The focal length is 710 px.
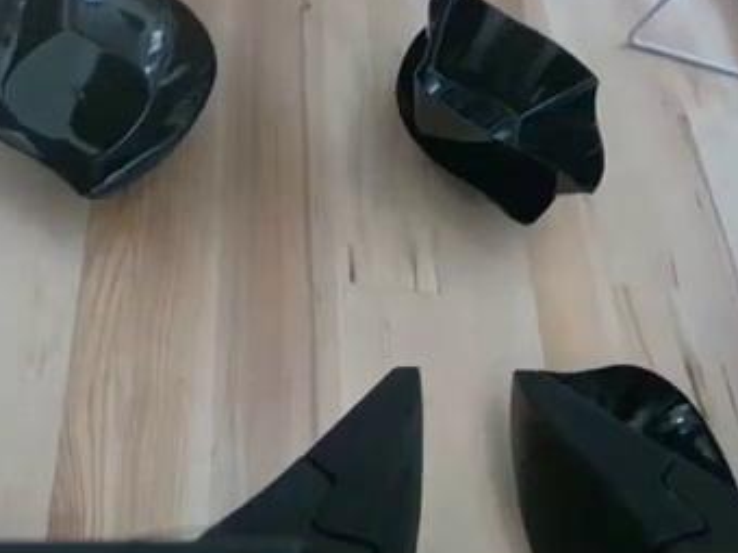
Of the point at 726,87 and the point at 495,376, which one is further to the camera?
the point at 726,87

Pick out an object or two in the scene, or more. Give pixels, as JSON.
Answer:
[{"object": "plate", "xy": [658, 423]}]

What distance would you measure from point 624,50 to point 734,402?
0.695 feet

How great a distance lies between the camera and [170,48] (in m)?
0.259

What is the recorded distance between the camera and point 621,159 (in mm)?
362

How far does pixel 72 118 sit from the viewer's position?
9.53 inches

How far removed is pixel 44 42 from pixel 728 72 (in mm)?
397

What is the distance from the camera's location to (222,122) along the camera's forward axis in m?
0.279

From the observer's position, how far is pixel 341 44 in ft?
1.057

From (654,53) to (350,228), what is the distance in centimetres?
25.6

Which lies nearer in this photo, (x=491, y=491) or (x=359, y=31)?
(x=491, y=491)

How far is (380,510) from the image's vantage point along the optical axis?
6.4 centimetres

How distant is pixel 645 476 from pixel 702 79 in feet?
1.395

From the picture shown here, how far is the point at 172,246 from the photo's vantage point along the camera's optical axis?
0.248 meters

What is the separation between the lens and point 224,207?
0.862 feet

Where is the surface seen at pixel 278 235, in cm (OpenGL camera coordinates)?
(-3.3, 1.5, -26.6)

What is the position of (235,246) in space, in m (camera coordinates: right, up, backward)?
(-0.048, 0.011, -0.257)

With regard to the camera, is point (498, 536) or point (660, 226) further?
point (660, 226)
